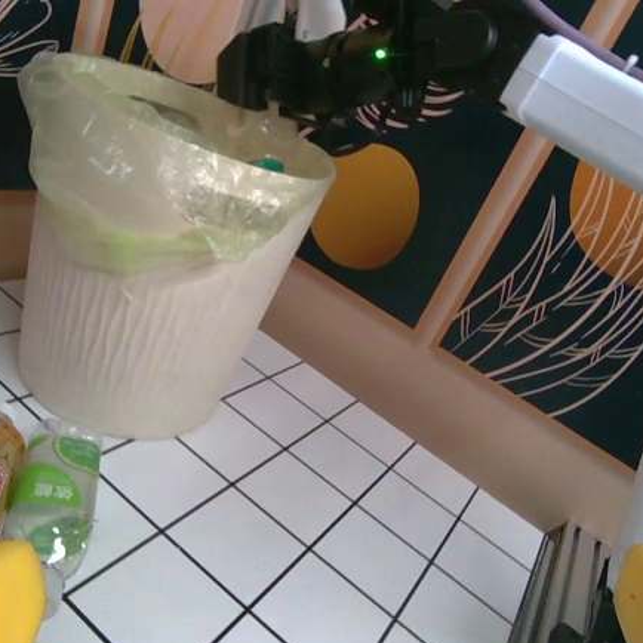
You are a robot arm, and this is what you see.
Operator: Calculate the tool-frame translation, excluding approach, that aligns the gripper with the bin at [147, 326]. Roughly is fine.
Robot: To center the bin at [147, 326] on the tool axis, the gripper moves 15 centimeters left and 12 centimeters down.
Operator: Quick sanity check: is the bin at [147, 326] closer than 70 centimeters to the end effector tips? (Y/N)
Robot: Y
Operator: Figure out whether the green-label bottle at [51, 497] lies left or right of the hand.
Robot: I'd say left.
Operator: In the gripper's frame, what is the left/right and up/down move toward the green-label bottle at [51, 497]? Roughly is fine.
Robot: The gripper should go 20 centimeters left and 20 centimeters down.
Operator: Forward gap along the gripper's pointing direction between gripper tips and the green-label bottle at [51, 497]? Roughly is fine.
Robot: 26 centimeters ahead.
